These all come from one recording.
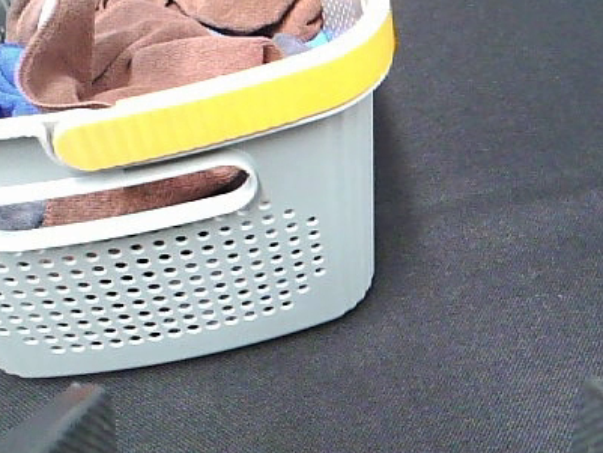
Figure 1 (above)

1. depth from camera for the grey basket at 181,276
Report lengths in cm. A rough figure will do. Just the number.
37
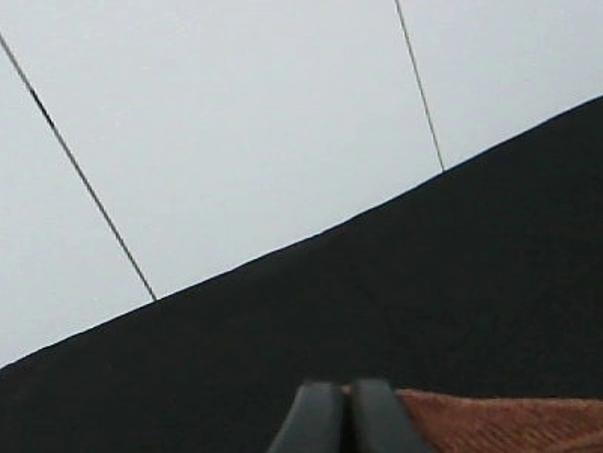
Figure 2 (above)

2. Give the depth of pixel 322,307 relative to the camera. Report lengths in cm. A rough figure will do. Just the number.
79
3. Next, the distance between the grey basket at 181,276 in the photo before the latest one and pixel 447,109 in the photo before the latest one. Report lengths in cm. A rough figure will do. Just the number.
27
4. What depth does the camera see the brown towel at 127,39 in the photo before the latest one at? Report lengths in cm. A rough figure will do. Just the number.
49
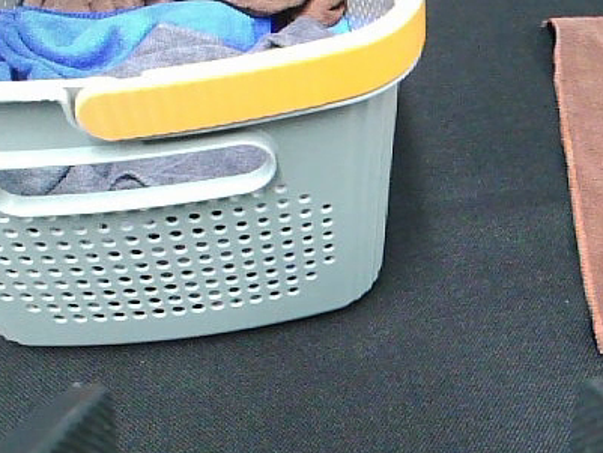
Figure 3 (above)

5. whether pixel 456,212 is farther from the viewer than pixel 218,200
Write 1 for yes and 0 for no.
1
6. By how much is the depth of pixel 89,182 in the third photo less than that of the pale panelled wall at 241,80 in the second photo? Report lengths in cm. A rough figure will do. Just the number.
44
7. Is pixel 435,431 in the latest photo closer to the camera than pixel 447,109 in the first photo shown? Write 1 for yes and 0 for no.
1
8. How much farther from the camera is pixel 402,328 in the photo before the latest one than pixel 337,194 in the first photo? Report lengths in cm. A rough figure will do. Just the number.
37
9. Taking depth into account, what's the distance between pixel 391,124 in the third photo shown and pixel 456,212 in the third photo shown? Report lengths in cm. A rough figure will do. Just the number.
15
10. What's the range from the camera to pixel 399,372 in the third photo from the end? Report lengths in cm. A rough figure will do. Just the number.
41
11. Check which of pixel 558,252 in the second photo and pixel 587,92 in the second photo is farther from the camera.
pixel 587,92 in the second photo
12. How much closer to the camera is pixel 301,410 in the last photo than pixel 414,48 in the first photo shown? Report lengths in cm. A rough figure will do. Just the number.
21
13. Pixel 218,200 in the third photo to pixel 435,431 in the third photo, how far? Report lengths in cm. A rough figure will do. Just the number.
17
